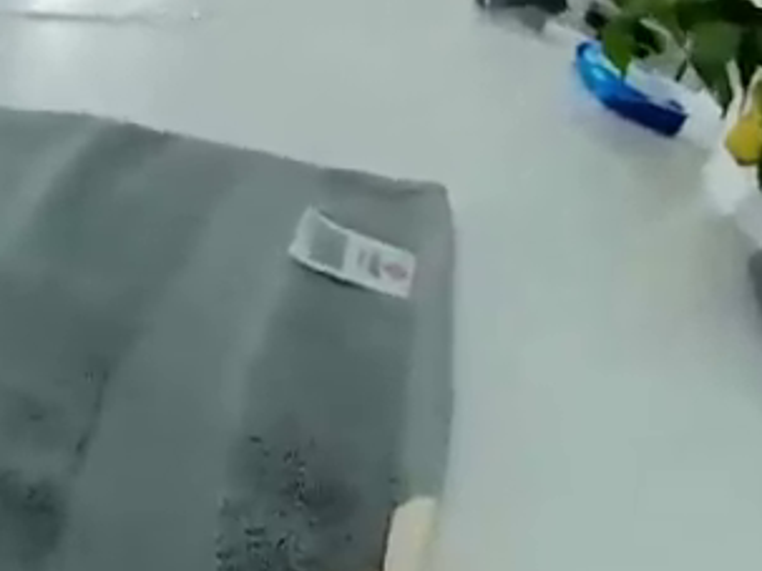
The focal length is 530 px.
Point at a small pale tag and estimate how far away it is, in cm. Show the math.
Location: (333, 250)
Endpoints: (297, 232), (411, 284)
Size in pixels = √((411 − 297)² + (284 − 232)²) = 125 px
Physical size ≈ 5.0 cm
Distance = focal length × physical size / size in pixels = 530 × 5.0 / 125 = 21.2 cm
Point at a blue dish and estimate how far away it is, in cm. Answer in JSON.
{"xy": [635, 104], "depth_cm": 45.6}
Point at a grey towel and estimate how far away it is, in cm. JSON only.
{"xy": [8, 355], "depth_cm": 13.5}
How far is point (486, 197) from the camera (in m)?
0.263
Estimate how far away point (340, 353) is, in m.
0.170
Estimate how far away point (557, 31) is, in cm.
70.2
